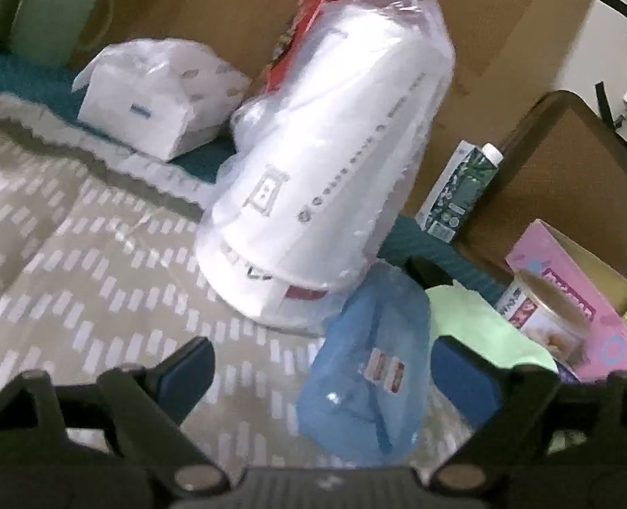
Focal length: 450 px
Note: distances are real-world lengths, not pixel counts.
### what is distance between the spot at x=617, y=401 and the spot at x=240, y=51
475 mm

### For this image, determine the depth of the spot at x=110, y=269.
188 mm

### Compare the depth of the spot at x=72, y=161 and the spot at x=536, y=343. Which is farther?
the spot at x=536, y=343

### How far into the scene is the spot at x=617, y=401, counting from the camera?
73 mm

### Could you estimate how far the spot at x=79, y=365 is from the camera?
140 mm

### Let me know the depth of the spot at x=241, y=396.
171 mm

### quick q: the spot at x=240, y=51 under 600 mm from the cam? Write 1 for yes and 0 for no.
1

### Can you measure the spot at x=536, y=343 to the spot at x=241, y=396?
222 mm

